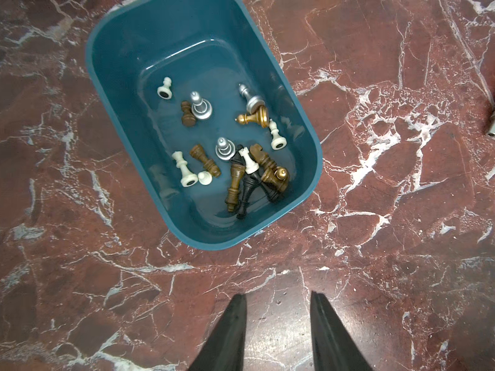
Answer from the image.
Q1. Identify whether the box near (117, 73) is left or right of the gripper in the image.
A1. left

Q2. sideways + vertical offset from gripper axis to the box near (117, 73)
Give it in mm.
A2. left: 175, then up: 88

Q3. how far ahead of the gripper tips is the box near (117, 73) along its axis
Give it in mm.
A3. 192

